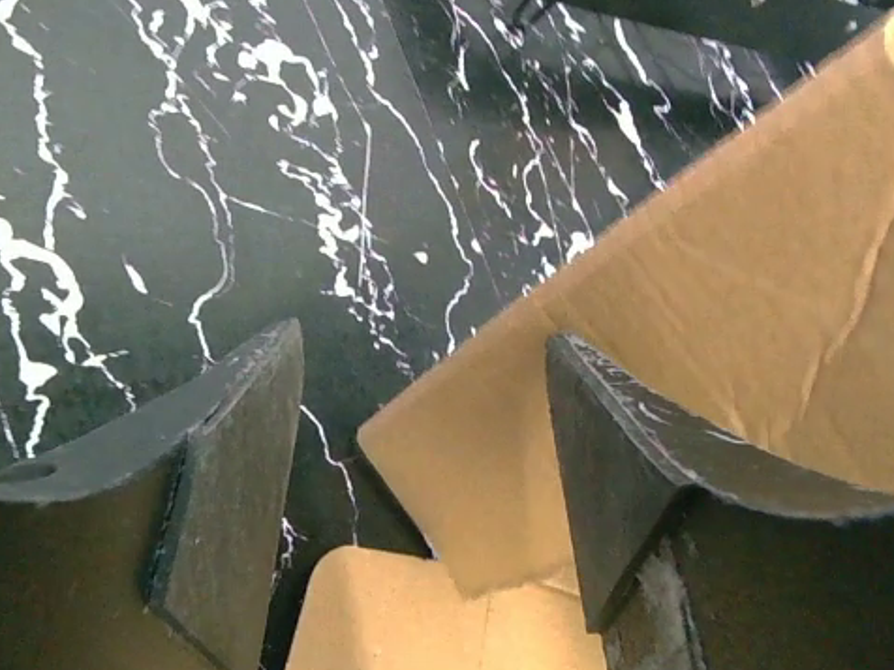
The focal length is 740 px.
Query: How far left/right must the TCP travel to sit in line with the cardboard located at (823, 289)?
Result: Right by 67 mm.
